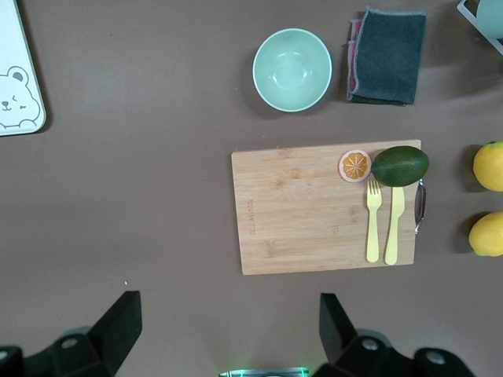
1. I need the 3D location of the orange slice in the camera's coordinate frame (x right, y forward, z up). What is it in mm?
(178, 529, 47)
